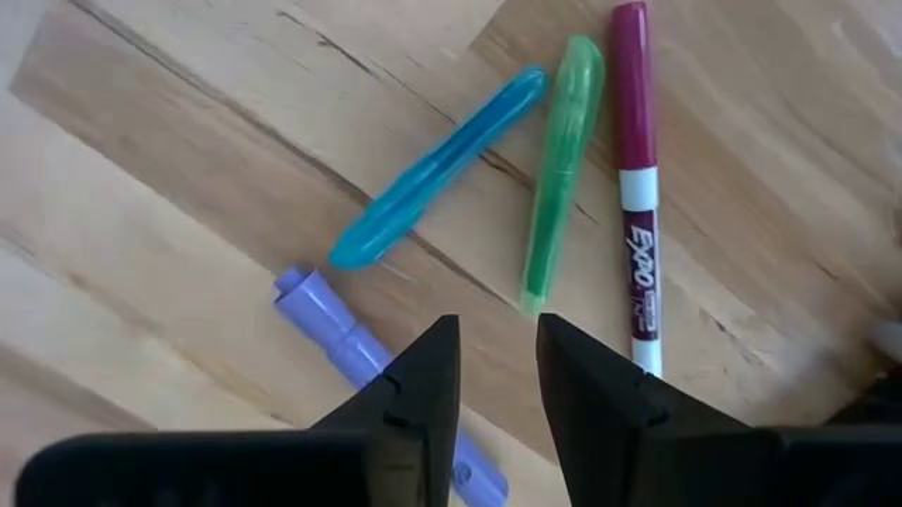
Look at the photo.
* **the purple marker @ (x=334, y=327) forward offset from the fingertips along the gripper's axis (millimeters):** 41
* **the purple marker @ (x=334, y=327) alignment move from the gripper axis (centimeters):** left 5.2 and down 2.2
